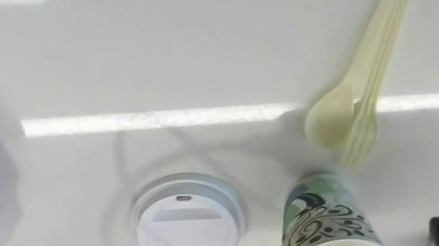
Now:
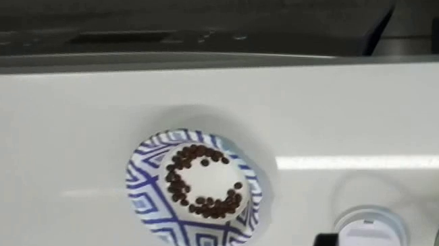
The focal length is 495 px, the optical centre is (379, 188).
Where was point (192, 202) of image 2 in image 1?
out of view
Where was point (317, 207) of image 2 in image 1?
[97, 183]
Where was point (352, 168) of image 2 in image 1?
[146, 120]
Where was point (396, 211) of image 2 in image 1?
[223, 177]
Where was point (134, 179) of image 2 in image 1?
out of view
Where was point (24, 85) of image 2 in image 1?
out of view
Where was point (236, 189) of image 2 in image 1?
out of view
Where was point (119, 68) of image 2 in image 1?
out of view
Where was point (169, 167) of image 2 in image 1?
out of view
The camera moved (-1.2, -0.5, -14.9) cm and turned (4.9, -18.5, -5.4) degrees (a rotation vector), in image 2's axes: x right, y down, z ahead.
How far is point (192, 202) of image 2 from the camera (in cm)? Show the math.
Same point in image 1: out of view, so can't triangulate
Estimated depth ≈ 57.9 cm
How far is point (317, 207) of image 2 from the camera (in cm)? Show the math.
Same point in image 1: (97, 183)
Lens distortion: small
Without the rotation = (97, 183) rotated by (-4.9, 18.5, 5.4) degrees = (281, 207)
Disparity in x = 281 - 317 = -36 px
Pixels from centre = 281 - 379 = -98 px
Depth = (focal length × move right - pixels from centre × move ahead) / disparity = (495 × (-1.2) - (-98) × (-14.9)) / (-36) = (-594 - 1460.2) / (-36) = -2054.2 / (-36) = 57.1 cm
